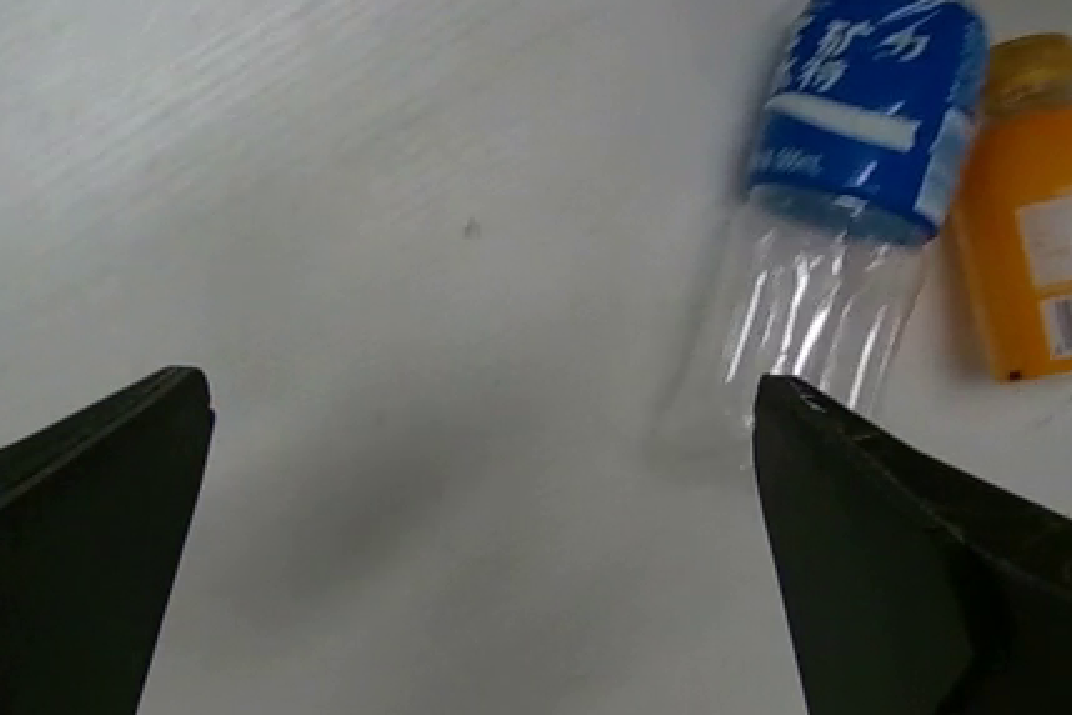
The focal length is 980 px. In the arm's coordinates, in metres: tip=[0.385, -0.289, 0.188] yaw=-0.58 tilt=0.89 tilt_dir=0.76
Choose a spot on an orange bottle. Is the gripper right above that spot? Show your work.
Orange bottle: at (1068, 238)
Where the gripper would land: (355, 320)
Offset right in the picture ≈ 0.218 m
Offset up in the picture ≈ 0.026 m
Picture right, in the arm's axes = (cos(yaw), sin(yaw)) = (cos(-0.58), sin(-0.58)) = (0.836, -0.548)
Picture up, in the arm's axes = (-sin(yaw), cos(yaw)) = (0.548, 0.836)
Move = offset right * picture right + offset up * picture up = 0.218 * (0.836, -0.548) + 0.026 * (0.548, 0.836) = (0.196, -0.098) m
Goal = tip + move = (0.385, -0.289) + (0.196, -0.098) = (0.581, -0.387) m
Length of the move = sqrt(0.196^2 + (-0.098)^2) = 0.219 m
Lined up (within 0.02 m)? 0.219 >= 0.02, so no
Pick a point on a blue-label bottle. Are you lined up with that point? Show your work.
Blue-label bottle: at (855, 151)
Where the gripper would land: (355, 320)
Offset right in the picture ≈ 0.143 m
Offset up in the picture ≈ 0.052 m
Picture right, in the arm's axes = (cos(yaw), sin(yaw)) = (cos(-0.58), sin(-0.58)) = (0.836, -0.548)
Picture up, in the arm's axes = (-sin(yaw), cos(yaw)) = (0.548, 0.836)
Move = offset right * picture right + offset up * picture up = 0.143 * (0.836, -0.548) + 0.052 * (0.548, 0.836) = (0.148, -0.035) m
Goal = tip + move = (0.385, -0.289) + (0.148, -0.035) = (0.533, -0.324) m
Length of the move = sqrt(0.148^2 + (-0.035)^2) = 0.152 m
Lined up (within 0.02 m)? 0.152 >= 0.02, so no
